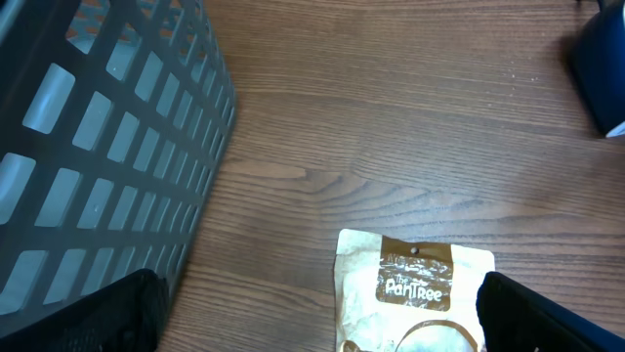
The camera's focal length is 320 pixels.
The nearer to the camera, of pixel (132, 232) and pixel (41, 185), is pixel (41, 185).
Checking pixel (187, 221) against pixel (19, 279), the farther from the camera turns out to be pixel (187, 221).
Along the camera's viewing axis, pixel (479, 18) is 37.5 cm out.
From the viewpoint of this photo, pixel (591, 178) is 32.4 cm away.
